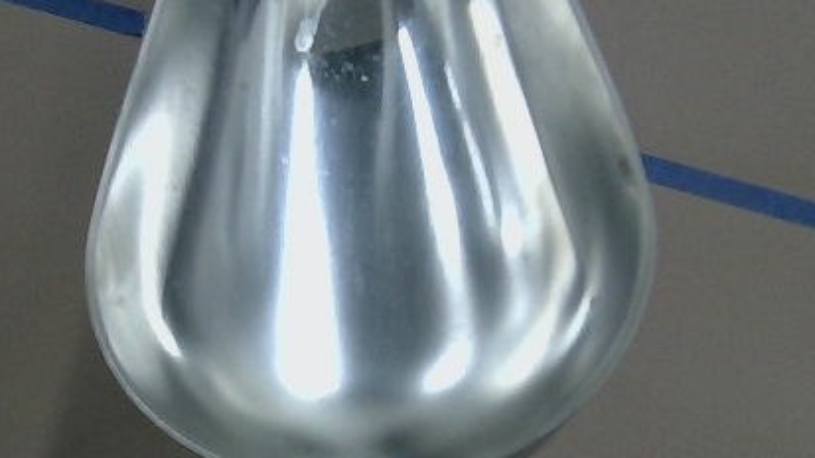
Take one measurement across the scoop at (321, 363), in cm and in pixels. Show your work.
Actual span ≈ 9.6 cm
Edges: (109, 363), (614, 363)
Span in the image = 614 − 109 = 505 px
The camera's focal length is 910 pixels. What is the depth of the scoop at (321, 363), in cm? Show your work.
Distance = focal length × actual span ÷ span in the image = 910 × 9.6 ÷ 505 = 17.3 cm
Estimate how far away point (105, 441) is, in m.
0.36
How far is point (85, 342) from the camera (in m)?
0.36
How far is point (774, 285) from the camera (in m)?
0.36
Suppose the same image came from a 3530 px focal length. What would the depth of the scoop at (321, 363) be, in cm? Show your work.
Distance = focal length × actual span ÷ span in the image = 3530 × 9.6 ÷ 505 = 67.1 cm
